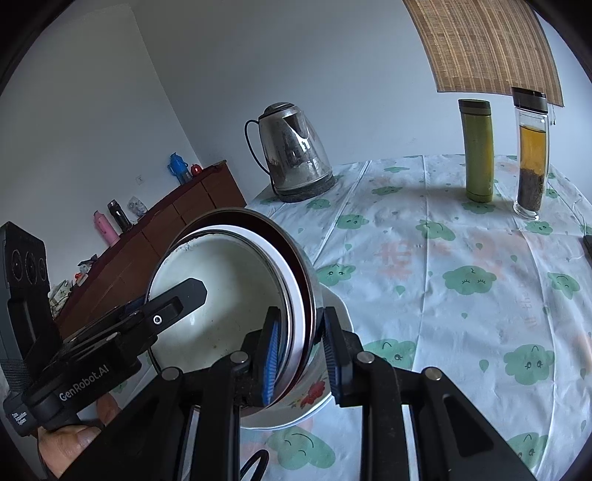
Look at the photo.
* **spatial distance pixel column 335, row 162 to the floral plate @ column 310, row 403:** 191.1 cm
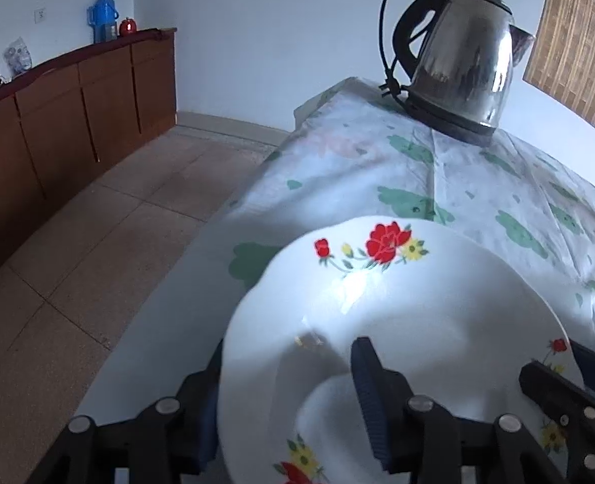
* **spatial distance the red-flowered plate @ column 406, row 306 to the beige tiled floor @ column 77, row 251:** 145.5 cm
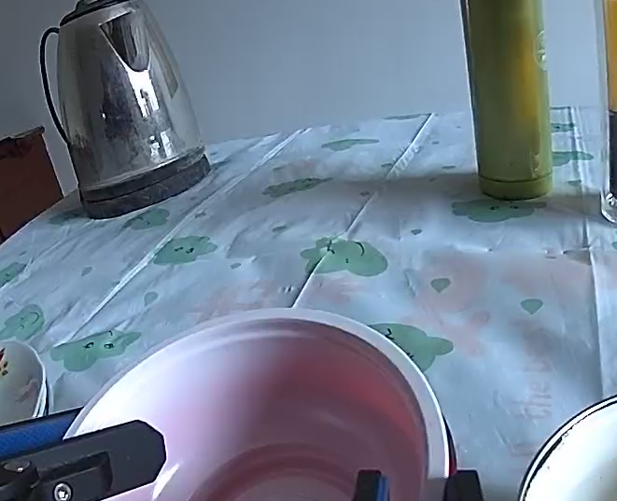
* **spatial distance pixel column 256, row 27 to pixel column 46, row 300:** 160.4 cm
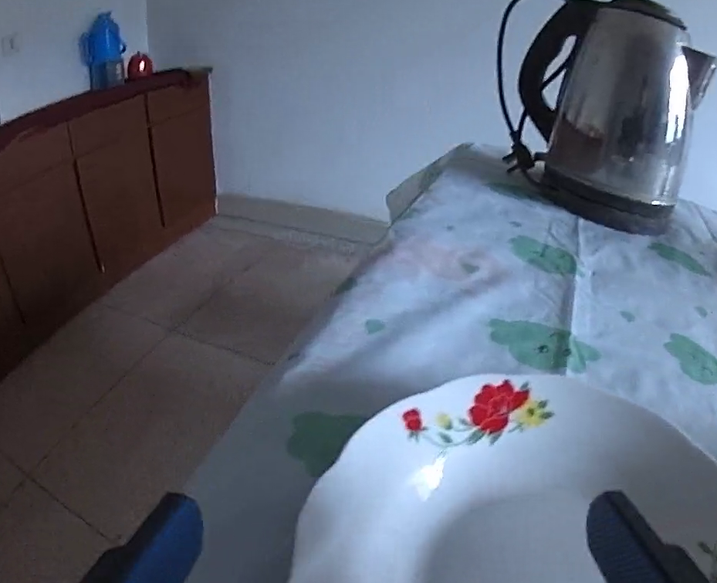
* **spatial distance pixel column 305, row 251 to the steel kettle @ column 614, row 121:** 172.3 cm
